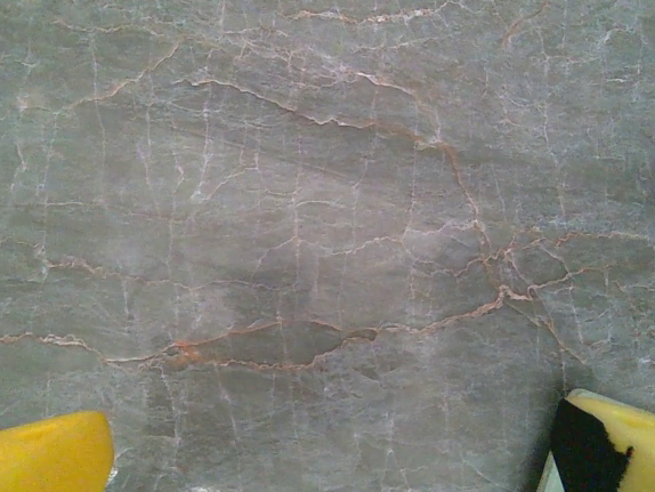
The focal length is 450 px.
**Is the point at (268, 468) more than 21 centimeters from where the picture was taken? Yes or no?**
No.

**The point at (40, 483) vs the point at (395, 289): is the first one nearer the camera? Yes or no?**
Yes.

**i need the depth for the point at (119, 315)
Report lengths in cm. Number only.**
15.9

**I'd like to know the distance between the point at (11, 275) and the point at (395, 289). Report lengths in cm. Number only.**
13.8

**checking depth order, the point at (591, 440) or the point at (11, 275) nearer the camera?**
point at (591, 440)

